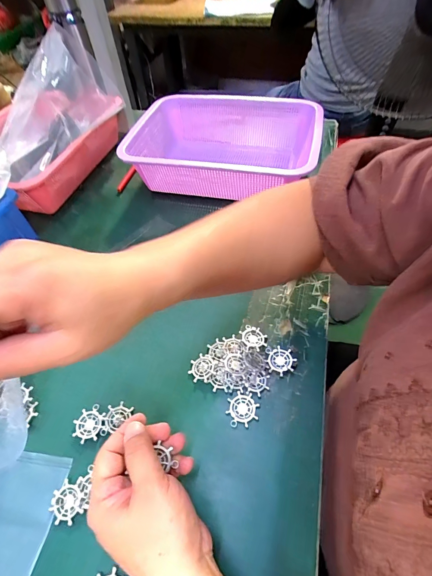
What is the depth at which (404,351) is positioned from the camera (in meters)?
0.22

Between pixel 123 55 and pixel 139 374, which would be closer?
pixel 139 374

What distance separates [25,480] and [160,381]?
0.493 ft

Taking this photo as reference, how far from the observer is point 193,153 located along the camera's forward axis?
574mm

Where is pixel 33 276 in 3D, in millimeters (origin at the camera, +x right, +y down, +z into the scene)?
(-84, -5, 136)

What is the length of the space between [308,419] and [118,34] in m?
1.67

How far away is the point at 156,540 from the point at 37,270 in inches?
6.94

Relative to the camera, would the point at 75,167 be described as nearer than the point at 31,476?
No

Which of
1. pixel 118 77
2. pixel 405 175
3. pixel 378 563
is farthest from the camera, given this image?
pixel 118 77

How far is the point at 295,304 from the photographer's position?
0.37m

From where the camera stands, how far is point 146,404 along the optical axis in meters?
0.31

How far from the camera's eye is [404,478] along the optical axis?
18.4 centimetres

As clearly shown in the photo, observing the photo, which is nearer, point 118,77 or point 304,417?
point 304,417

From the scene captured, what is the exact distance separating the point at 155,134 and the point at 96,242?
0.777ft

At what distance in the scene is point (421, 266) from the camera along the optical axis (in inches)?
8.31

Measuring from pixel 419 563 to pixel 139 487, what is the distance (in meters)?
0.16

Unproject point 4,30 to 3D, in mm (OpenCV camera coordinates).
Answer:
(-1046, -1274, 1463)

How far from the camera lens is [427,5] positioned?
1.479 feet

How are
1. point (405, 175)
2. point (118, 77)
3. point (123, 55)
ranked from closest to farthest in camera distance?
point (405, 175)
point (118, 77)
point (123, 55)

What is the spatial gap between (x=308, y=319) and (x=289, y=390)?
91 mm

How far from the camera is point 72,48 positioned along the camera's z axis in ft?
1.80

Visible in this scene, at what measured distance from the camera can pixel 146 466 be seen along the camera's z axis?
0.681 ft

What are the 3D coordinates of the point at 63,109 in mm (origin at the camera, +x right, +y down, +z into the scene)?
(-272, -317, 525)
